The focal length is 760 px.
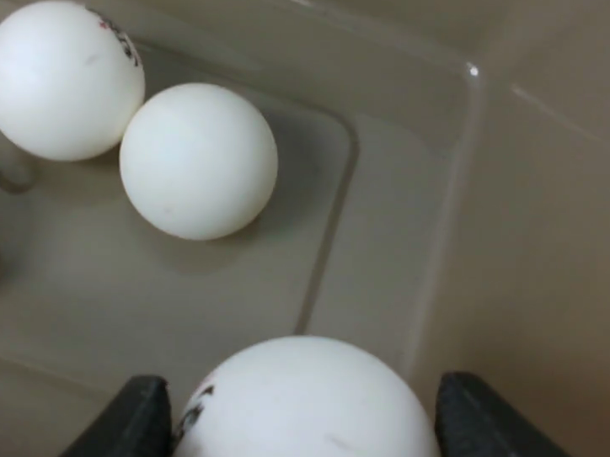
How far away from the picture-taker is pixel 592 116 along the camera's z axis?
7.27 inches

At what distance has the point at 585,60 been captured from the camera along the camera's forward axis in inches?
7.74

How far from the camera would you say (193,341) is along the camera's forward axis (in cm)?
20.0

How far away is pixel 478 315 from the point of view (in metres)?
0.197

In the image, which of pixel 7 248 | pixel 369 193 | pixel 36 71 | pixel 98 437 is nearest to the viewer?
pixel 98 437

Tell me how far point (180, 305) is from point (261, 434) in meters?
0.109

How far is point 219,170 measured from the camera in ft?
0.601

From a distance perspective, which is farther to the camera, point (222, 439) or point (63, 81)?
point (63, 81)

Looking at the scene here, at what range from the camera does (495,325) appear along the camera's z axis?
0.189 meters

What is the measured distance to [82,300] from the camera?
0.197 m

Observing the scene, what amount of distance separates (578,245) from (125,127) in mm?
111

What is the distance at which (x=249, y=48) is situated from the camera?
23.0 cm

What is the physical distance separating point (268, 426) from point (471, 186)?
144 mm

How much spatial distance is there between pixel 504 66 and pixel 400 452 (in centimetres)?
16.1

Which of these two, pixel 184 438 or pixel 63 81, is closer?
pixel 184 438

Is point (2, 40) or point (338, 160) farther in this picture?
point (338, 160)

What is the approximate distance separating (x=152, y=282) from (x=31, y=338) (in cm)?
3.4

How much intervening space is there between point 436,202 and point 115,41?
10.2 cm

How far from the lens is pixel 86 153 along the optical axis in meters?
0.187

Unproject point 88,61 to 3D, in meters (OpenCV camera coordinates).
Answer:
(-0.052, -0.040, 0.181)

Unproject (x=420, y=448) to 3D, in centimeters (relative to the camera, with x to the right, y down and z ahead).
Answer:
(1.5, 2.9, 10.2)

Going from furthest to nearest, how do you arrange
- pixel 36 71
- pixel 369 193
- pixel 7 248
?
pixel 369 193 > pixel 7 248 > pixel 36 71

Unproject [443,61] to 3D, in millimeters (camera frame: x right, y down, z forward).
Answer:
(43, -52, 241)
